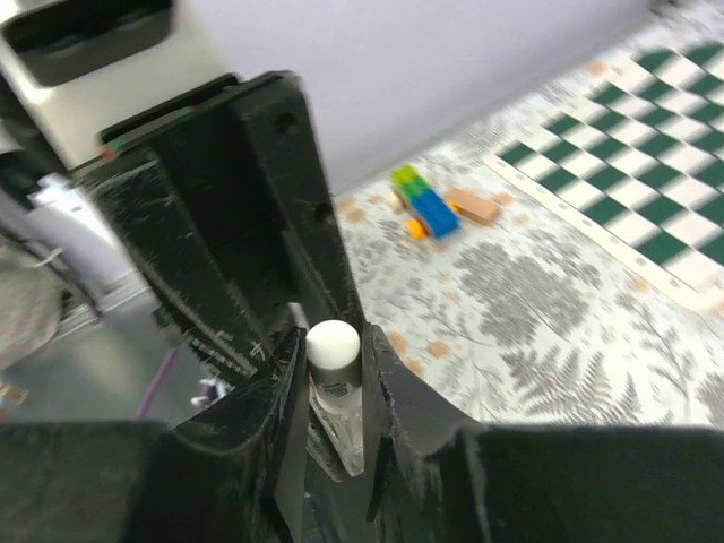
the spot at 526,119 range from camera: 69.0 centimeters.
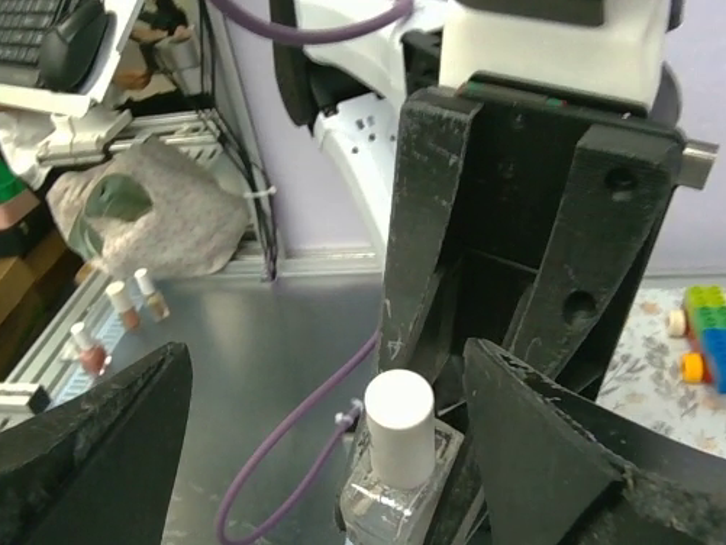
the spot at 190,476 range from camera: 59.2 centimeters.
